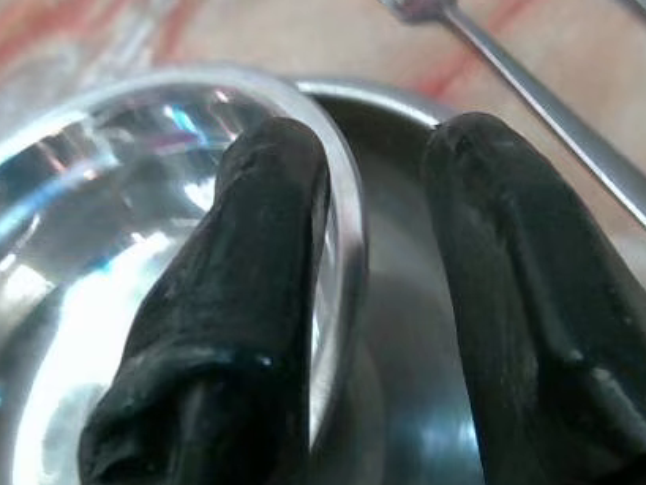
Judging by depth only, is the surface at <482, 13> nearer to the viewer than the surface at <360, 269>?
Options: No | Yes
No
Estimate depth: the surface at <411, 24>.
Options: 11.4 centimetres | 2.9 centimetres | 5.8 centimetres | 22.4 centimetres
22.4 centimetres
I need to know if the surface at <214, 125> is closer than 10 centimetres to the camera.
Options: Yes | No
No
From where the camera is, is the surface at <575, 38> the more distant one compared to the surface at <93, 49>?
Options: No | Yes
No
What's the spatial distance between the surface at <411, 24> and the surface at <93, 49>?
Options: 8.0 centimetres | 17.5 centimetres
17.5 centimetres
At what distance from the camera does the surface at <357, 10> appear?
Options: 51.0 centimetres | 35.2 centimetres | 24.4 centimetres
24.4 centimetres
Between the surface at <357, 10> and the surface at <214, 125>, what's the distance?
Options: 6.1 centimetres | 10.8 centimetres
10.8 centimetres
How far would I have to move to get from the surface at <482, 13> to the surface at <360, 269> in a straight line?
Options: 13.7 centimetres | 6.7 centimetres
13.7 centimetres
